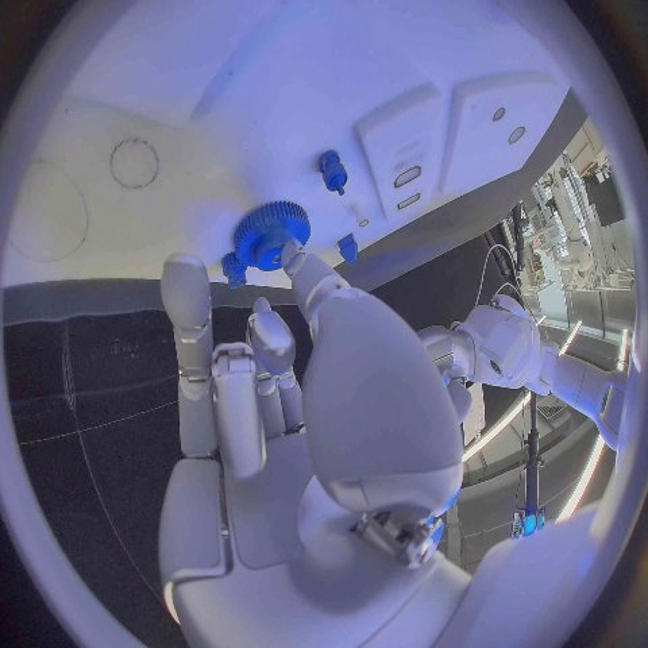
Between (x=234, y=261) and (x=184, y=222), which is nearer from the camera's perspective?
(x=184, y=222)

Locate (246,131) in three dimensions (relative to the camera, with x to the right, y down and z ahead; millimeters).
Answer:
(-32, -69, 61)

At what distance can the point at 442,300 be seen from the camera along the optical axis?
57.2 cm

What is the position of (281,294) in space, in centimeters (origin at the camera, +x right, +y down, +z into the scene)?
(-6.2, -3.9, 30.4)

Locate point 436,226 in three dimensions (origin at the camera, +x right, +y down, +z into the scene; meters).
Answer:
(0.203, -0.133, 0.255)

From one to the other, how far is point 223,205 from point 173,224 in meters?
0.033

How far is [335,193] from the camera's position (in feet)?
0.411

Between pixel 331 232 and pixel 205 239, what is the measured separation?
119 mm

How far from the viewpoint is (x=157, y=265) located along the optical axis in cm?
10.4

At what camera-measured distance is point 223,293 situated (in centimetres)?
20.7

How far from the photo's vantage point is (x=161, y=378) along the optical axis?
0.447 m

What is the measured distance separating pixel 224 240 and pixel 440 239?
1.369 feet

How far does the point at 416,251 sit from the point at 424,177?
11.33 inches

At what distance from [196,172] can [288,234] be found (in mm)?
71

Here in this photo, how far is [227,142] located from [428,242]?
390 mm

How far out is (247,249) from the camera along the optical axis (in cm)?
12.4

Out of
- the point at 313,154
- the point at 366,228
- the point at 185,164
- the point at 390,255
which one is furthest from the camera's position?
the point at 390,255

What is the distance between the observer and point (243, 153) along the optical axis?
0.070m

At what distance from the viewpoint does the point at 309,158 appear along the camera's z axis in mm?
89

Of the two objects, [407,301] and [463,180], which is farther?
[407,301]

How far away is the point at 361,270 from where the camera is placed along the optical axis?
0.354 metres

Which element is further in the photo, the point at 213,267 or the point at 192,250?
the point at 213,267

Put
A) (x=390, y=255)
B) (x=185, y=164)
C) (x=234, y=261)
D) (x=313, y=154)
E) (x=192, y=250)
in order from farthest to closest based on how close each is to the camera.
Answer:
1. (x=390, y=255)
2. (x=234, y=261)
3. (x=192, y=250)
4. (x=313, y=154)
5. (x=185, y=164)
